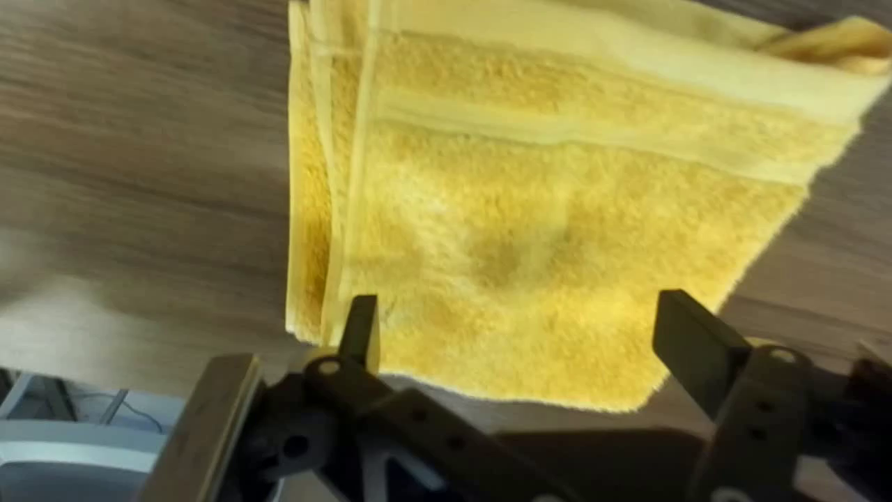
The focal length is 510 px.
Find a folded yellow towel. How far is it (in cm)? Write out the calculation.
Position in the image: (558, 208)
Opposite edges: (290, 203), (801, 207)
Size in the image = √((801 − 290)² + (207 − 203)²) = 511 px
Physical size ≈ 18.1 cm
Depth = focal length × physical size ÷ size in the image = 510 × 18.1 ÷ 511 = 18.1 cm
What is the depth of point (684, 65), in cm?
14.9
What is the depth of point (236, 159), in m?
0.192
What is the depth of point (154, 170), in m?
0.198
